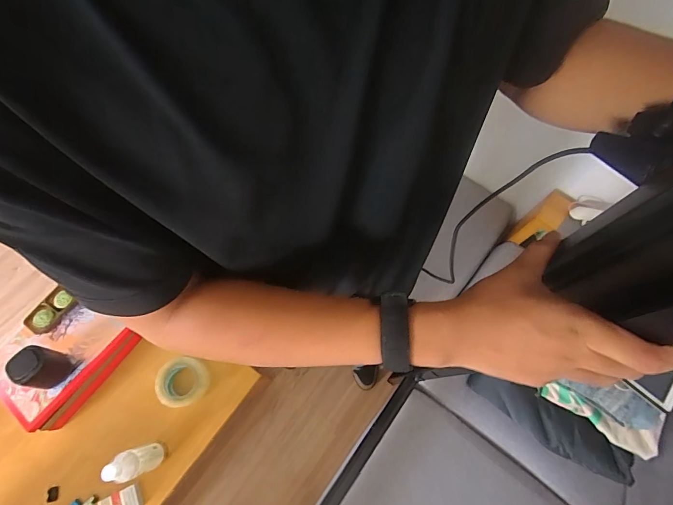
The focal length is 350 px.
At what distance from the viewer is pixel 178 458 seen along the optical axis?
2.875 ft

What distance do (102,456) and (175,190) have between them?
0.960m

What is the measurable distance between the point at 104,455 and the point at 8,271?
0.993 metres

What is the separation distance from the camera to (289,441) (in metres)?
1.264

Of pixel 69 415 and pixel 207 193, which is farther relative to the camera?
pixel 69 415

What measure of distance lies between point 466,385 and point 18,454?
1.143 m

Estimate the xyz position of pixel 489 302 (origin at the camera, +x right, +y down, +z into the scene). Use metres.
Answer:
(0.115, 0.038, 0.267)

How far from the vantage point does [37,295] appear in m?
1.338

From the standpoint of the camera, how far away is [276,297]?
28.2 cm

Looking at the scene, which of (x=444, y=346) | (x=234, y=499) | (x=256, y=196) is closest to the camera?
(x=256, y=196)

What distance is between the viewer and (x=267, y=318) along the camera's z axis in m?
0.278

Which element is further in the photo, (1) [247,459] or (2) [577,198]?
(1) [247,459]

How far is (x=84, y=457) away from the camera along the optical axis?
0.853 m

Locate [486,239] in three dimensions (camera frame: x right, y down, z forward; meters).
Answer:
(0.522, -0.044, 1.229)

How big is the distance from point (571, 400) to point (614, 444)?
0.128 m

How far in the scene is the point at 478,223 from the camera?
1216 millimetres

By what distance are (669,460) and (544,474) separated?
0.281 meters

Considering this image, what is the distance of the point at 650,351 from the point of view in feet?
0.728

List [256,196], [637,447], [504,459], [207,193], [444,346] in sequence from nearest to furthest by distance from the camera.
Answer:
[207,193], [256,196], [444,346], [637,447], [504,459]

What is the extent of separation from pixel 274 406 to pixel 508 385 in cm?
80.6

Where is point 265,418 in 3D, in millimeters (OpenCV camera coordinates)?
(-265, 621, 1324)

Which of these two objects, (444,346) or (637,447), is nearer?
(444,346)

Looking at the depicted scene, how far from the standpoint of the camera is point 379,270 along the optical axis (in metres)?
0.407
